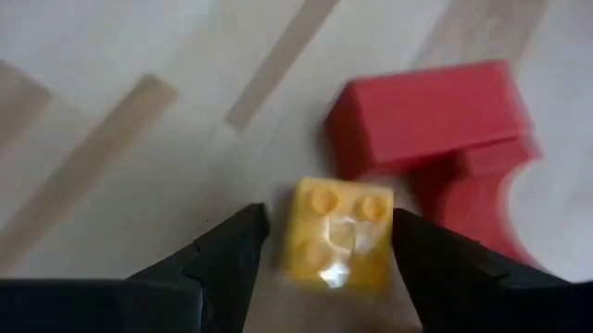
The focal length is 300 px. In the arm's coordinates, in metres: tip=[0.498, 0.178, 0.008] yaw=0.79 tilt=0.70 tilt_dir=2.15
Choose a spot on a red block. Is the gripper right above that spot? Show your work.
Red block: at (428, 115)
Where the gripper would land: (330, 220)
Error right in the image ≈ 0.027 m
Error up in the image ≈ 0.031 m
Image right, in the arm's axes = (cos(yaw), sin(yaw)) = (cos(0.79), sin(0.79)) = (0.704, 0.710)
Image up, in the arm's axes = (-sin(yaw), cos(yaw)) = (-0.710, 0.704)
Move = error right * image right + error up * image up = 0.027 * (0.704, 0.710) + 0.031 * (-0.710, 0.704) = (-0.003, 0.041) m
Target = tip + move = (0.498, 0.178) + (-0.003, 0.041) = (0.495, 0.219) m
Length of the move = sqrt((-0.003)^2 + 0.041^2) = 0.041 m
Lined up (within 0.02 m)? 0.041 >= 0.02, so no
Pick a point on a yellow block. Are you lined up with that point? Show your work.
Yellow block: at (339, 230)
Where the gripper would land: (330, 220)
Error right in the image ≈ -0.001 m
Error up in the image ≈ -0.006 m
Image right, in the arm's axes = (cos(yaw), sin(yaw)) = (cos(0.79), sin(0.79)) = (0.704, 0.710)
Image up, in the arm's axes = (-sin(yaw), cos(yaw)) = (-0.710, 0.704)
Move = error right * image right + error up * image up = -0.001 * (0.704, 0.710) + (-0.006) * (-0.710, 0.704) = (0.004, -0.005) m
Target = tip + move = (0.498, 0.178) + (0.004, -0.005) = (0.502, 0.173) m
Length of the move = sqrt(0.004^2 + (-0.005)^2) = 0.006 m
Lined up (within 0.02 m)? 0.006 < 0.02, so yes
